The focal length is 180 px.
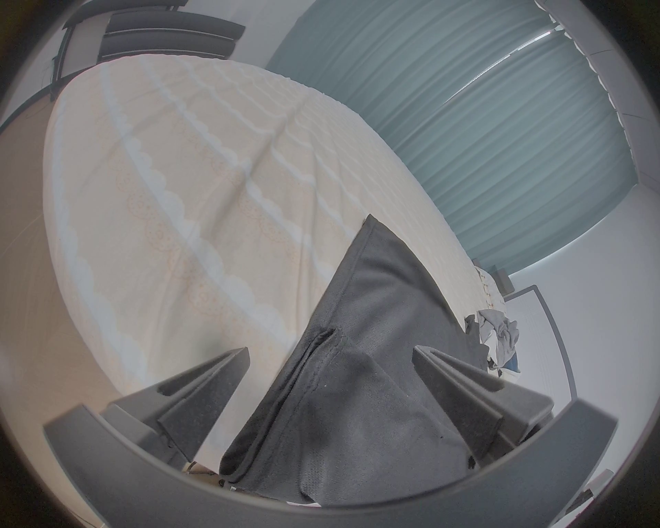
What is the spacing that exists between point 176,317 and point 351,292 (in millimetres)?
140

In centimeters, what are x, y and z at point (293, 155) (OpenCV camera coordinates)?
(-4.8, -15.1, 22.1)

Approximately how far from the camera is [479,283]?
1.019m

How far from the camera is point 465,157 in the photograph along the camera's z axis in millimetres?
1060

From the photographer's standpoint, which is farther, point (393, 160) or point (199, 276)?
point (393, 160)

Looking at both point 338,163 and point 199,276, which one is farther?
point 338,163

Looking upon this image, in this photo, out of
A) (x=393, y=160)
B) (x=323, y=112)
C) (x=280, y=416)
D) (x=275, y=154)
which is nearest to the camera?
(x=280, y=416)

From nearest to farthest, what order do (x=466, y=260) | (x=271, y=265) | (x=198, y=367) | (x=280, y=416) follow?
1. (x=198, y=367)
2. (x=280, y=416)
3. (x=271, y=265)
4. (x=466, y=260)

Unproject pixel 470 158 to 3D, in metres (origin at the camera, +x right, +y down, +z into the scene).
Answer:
(1.118, -0.839, 1.044)

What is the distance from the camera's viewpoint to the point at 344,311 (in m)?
0.154

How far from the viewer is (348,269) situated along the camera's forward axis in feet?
0.594

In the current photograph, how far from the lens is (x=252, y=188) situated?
152 mm

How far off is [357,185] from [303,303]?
0.255 metres

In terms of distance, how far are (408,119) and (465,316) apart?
4.916 feet

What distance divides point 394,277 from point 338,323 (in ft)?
0.380

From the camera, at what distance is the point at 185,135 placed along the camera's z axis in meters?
0.121

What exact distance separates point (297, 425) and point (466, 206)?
5.819 ft

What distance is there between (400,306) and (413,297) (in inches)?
1.70

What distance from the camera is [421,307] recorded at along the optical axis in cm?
24.3

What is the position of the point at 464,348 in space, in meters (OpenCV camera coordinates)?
(0.298, 0.184, 0.308)

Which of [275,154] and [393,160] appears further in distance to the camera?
[393,160]

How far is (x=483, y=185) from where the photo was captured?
1091mm

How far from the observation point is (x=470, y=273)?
33.73 inches
